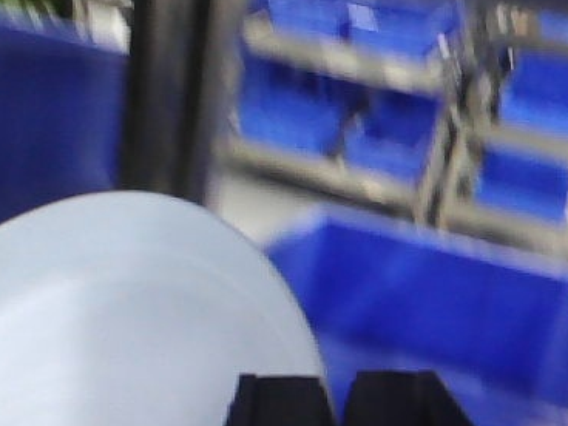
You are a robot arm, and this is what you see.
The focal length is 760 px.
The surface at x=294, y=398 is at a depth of 10.5 cm.
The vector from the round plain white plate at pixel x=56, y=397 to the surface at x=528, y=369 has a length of 80.7 cm.
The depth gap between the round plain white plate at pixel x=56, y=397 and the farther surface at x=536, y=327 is 70.5 cm.
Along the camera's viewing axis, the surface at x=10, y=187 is 78.7 cm out.
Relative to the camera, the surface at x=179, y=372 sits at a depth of 19.1 cm.
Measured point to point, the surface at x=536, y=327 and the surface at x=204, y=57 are 50.2 cm apart.
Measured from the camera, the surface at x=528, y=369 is 90.9 cm away.
